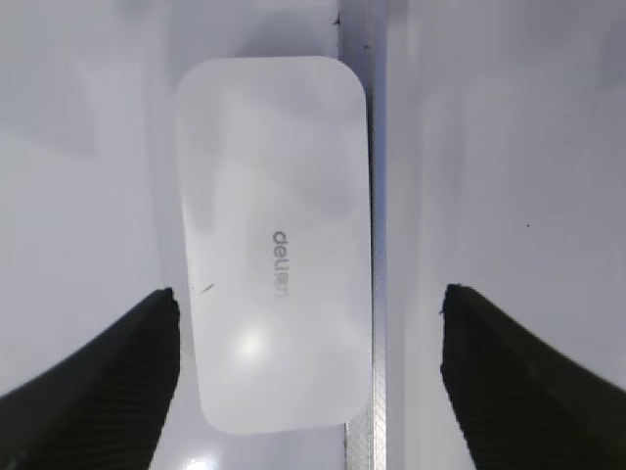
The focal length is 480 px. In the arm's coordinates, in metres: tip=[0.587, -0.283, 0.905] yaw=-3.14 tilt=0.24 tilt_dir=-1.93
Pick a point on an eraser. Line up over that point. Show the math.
Eraser: pixel (274, 245)
Where the gripper would land: (298, 271)
Offset right in the picture ≈ -0.008 m
Offset up in the picture ≈ 0.009 m
Picture right, in the arm's axes = (cos(yaw), sin(yaw)) = (cos(-3.14), sin(-3.14)) = (-1.000, -0.002)
Picture up, in the arm's axes = (-sin(yaw), cos(yaw)) = (0.002, -1.000)
Move = offset right * picture right + offset up * picture up = -0.008 * (-1.000, -0.002) + 0.009 * (0.002, -1.000) = (0.008, -0.009) m
New position = tip + move = (0.587, -0.283) + (0.008, -0.009) = (0.595, -0.292) m
Length of the move = sqrt(0.008^2 + (-0.009)^2) = 0.012 m
Lined up already (within 0.02 m)? 0.012 < 0.02, so yes
